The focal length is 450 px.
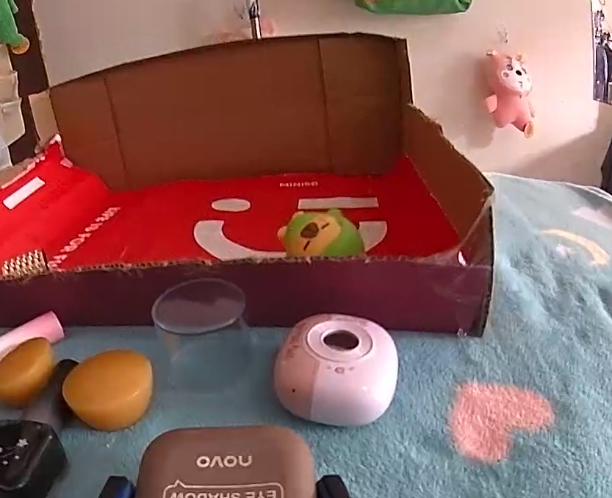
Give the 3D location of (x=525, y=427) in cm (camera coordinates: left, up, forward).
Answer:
(-8.7, -6.0, 14.8)

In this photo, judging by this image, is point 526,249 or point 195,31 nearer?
point 526,249

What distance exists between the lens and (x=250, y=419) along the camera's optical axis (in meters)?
0.16

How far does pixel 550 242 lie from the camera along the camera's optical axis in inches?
12.16

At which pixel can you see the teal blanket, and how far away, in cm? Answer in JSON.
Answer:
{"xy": [589, 486], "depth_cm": 12.0}

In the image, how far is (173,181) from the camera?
17.53 inches

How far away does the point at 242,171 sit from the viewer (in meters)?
0.44

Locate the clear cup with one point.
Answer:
[200,332]

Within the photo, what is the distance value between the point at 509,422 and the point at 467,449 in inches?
0.96

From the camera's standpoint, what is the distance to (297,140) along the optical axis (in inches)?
16.60

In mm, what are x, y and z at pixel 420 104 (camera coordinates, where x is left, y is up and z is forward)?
(-345, 441, 1267)

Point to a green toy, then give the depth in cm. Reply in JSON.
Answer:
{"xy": [323, 235], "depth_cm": 22.4}

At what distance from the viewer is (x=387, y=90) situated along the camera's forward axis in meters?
0.39

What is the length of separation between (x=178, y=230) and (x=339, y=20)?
1.09 metres

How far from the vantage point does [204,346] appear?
0.16 meters

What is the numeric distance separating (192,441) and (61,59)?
1517 mm

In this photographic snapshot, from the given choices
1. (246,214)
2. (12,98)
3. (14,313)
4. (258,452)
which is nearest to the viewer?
(258,452)

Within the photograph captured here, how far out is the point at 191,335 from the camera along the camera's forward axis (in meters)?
0.16

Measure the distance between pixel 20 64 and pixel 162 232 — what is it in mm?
1200

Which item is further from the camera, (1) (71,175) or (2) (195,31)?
(2) (195,31)
